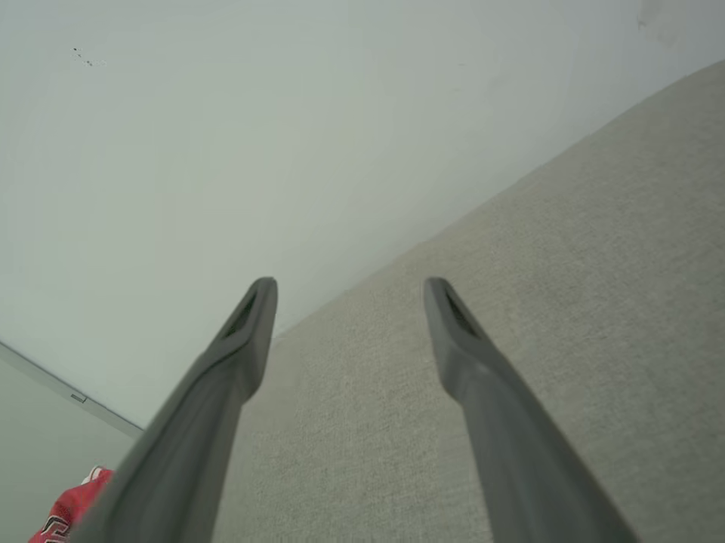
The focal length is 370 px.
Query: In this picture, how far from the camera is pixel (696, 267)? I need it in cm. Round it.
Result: 22 cm
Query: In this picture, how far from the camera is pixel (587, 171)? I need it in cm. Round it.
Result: 35 cm
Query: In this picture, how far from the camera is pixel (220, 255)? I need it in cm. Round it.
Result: 71 cm
